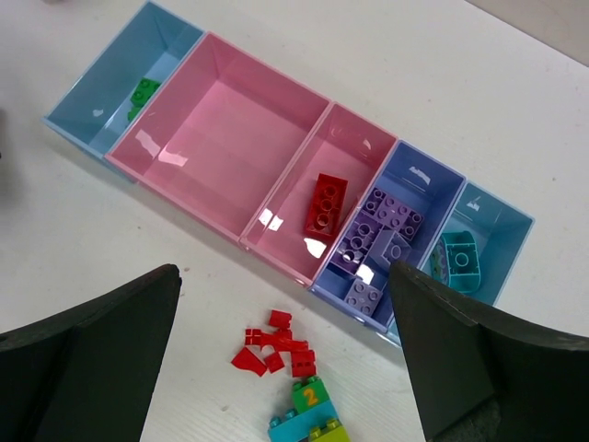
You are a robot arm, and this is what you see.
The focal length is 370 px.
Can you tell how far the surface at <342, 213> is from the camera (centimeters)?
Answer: 39.9 cm
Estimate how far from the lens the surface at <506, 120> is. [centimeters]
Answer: 44.2 cm
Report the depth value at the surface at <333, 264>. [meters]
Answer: 0.369 m
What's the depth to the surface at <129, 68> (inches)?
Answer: 15.8 in
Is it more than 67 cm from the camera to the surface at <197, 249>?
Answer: no
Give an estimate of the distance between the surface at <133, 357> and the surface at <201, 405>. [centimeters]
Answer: 28.9 cm
